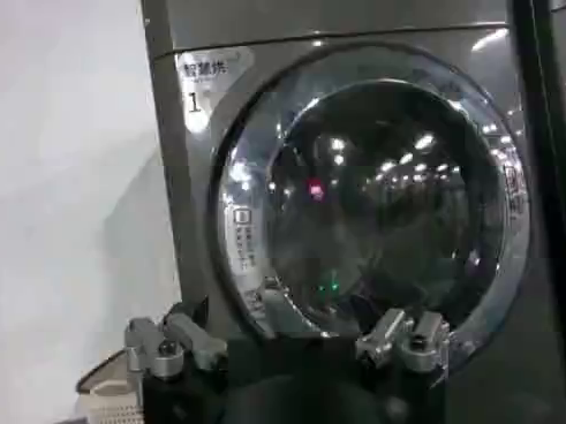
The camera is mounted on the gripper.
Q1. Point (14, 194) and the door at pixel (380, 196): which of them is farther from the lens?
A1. point (14, 194)

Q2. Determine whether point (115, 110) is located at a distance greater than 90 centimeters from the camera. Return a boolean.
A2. true

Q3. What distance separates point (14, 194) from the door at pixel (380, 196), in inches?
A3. 48.0

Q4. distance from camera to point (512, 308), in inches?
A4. 26.8

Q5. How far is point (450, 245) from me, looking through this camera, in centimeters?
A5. 70.7

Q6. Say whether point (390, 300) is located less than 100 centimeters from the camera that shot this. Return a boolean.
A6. true

